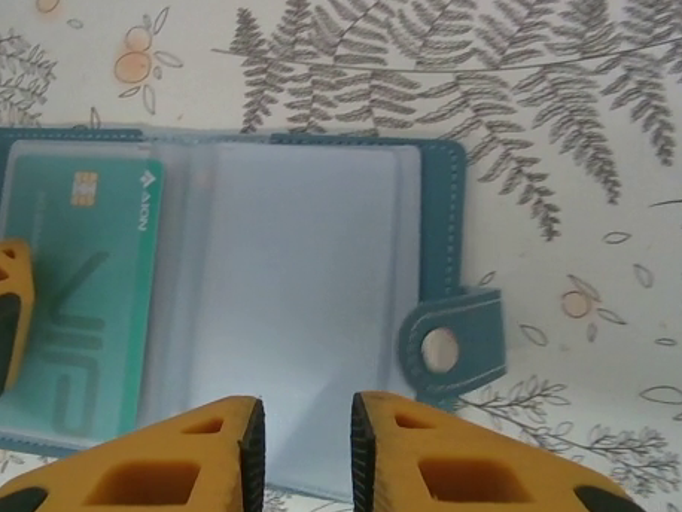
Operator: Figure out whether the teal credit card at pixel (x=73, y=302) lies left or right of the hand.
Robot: left
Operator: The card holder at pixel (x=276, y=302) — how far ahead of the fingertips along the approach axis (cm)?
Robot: 7.5 cm
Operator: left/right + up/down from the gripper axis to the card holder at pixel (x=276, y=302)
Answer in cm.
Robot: left: 0.9 cm and down: 2.9 cm
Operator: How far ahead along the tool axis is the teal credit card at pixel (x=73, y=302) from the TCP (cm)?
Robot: 8.2 cm
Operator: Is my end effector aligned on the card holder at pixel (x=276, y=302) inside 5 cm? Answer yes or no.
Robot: yes
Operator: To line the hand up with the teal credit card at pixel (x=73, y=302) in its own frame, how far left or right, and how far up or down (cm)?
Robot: left: 7.3 cm and down: 3.5 cm
